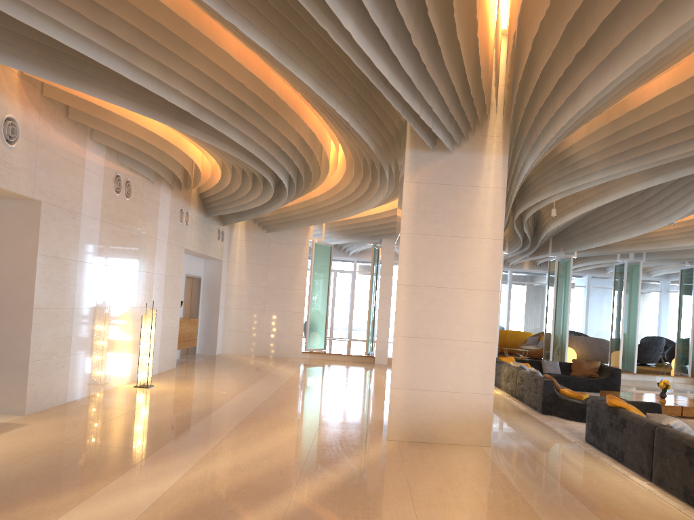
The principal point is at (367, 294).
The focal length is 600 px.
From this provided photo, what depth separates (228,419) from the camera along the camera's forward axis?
783 cm

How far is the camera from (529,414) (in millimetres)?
9883

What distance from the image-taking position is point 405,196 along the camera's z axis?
7.28 metres

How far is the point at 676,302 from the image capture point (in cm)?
2375

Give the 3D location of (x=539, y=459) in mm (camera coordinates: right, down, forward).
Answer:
(1930, 1850, 6743)

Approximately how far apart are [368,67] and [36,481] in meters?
4.34

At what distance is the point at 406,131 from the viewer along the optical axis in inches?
287

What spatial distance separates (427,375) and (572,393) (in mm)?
3732

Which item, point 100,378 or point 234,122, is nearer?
point 234,122

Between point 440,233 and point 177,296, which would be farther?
point 177,296

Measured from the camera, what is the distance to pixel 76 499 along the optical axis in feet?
14.7

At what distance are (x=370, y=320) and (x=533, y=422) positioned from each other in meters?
8.77

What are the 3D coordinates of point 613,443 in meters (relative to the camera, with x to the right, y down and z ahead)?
(2.82, 1.71, 6.91)

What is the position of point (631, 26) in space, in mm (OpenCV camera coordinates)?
(1804, -1841, 4115)

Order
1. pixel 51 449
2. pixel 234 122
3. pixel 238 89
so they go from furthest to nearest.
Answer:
pixel 234 122, pixel 238 89, pixel 51 449

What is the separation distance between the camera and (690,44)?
15.9ft

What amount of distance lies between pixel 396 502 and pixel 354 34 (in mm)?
3635

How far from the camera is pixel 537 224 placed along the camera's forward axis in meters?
15.2

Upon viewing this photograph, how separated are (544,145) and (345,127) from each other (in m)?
2.29

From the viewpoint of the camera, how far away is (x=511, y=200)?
10.6 meters

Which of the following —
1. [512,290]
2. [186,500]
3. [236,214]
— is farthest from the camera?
[512,290]

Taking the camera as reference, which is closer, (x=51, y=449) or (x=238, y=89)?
(x=51, y=449)

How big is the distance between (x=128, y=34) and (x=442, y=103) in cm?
307
